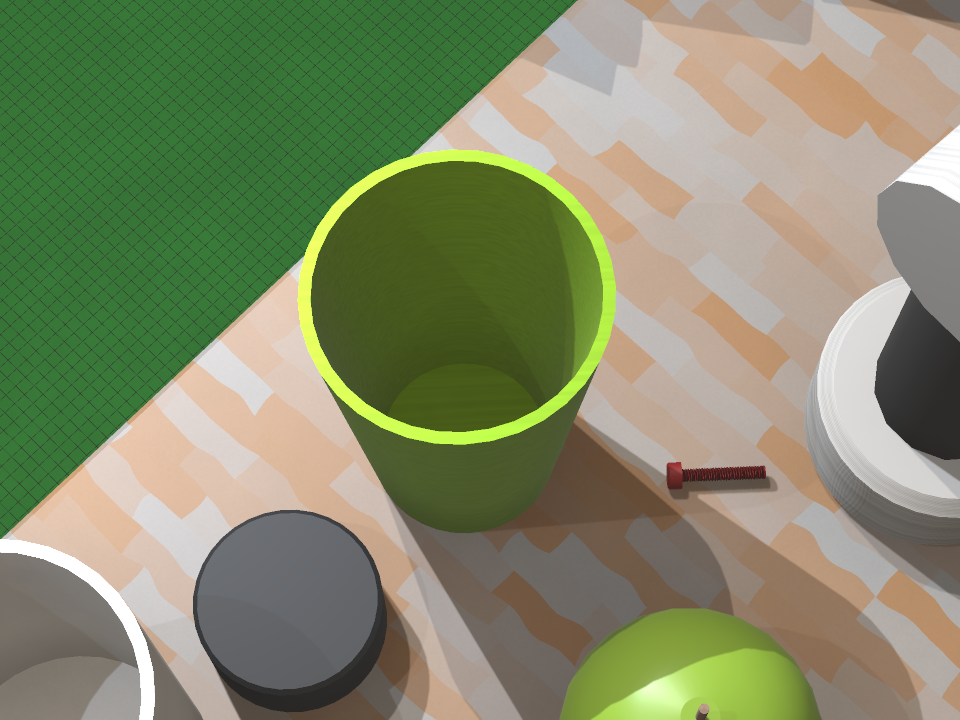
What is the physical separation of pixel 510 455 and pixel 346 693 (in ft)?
0.35

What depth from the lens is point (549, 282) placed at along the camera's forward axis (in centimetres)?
54.5

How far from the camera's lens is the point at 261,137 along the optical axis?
1503 millimetres

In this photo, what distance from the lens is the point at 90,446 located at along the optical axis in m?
1.43

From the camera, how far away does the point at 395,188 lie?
517 millimetres

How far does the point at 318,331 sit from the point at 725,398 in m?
0.15

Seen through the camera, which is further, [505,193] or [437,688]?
[437,688]

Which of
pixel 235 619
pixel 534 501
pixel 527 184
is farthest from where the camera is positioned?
pixel 534 501

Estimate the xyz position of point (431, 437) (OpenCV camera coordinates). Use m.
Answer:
(-0.011, 0.018, 0.488)

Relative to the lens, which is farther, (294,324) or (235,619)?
(294,324)

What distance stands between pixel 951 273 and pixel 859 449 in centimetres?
11.8

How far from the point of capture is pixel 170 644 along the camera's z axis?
588mm

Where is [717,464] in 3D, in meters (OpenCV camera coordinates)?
(0.067, 0.030, 0.605)

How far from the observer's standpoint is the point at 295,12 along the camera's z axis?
1.54 m

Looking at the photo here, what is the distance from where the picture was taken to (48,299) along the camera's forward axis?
1.46 metres

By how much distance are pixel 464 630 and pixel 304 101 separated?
967mm

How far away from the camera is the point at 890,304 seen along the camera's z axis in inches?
22.97
